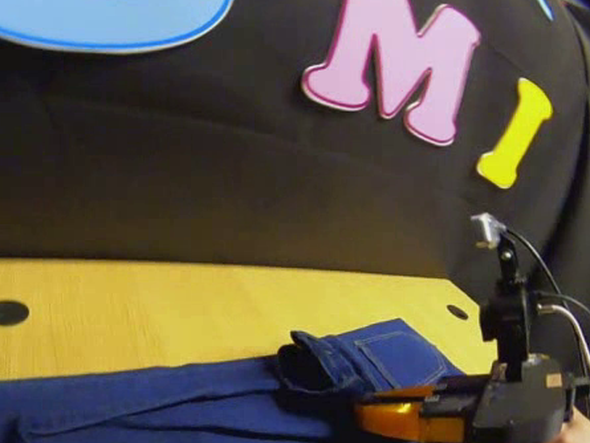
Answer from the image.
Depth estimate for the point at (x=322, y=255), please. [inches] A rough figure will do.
29 in.
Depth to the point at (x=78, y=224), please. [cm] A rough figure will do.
48 cm.
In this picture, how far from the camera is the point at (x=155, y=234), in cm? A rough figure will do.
55 cm.
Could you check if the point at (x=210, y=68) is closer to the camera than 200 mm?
No.
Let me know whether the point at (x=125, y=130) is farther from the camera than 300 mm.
Yes.
